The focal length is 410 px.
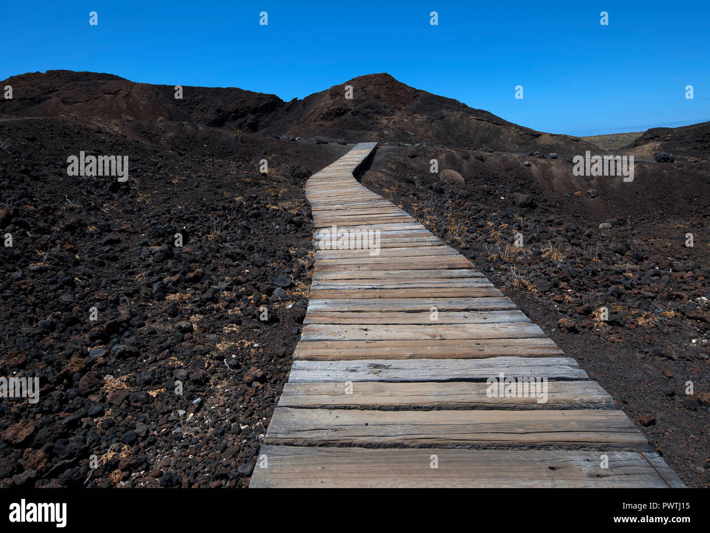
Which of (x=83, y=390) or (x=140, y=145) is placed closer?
(x=83, y=390)

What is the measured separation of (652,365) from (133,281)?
5.78 m

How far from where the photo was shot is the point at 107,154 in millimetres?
9115

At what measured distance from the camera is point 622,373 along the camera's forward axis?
3943mm

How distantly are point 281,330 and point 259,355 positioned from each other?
478 millimetres

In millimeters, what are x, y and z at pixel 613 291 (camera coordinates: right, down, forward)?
(3500, 335, 5544)

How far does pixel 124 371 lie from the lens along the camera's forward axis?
135 inches

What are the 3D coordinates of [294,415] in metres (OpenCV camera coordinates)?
(-0.34, 0.82, 2.25)

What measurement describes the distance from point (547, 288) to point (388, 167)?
8.42 metres

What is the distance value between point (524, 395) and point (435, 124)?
2490 cm

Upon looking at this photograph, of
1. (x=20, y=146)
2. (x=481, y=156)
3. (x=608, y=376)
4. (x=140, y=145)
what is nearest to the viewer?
(x=608, y=376)

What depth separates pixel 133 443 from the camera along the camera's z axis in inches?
108

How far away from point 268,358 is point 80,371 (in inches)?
60.9

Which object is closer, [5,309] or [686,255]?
[5,309]

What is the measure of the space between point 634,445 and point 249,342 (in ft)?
10.1

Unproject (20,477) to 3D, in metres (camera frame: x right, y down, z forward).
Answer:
(-2.06, 1.30, 2.46)

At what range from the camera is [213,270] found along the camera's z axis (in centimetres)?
533

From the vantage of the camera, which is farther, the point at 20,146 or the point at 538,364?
the point at 20,146

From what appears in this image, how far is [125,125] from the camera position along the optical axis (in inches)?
481

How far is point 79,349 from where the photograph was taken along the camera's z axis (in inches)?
141

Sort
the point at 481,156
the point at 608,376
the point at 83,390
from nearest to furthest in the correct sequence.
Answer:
the point at 83,390 < the point at 608,376 < the point at 481,156

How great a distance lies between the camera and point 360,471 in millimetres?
1882

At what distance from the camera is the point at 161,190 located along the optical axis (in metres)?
8.00
